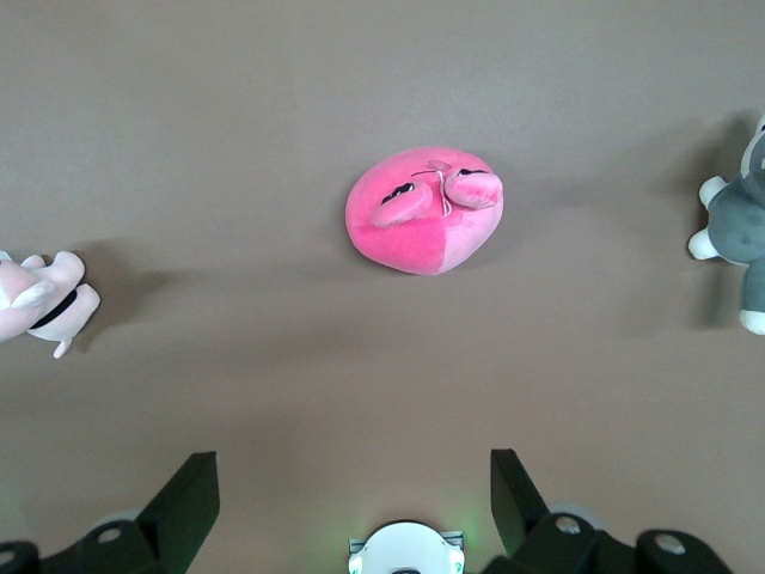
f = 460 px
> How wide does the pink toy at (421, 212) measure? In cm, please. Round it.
18
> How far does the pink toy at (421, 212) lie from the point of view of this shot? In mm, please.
460
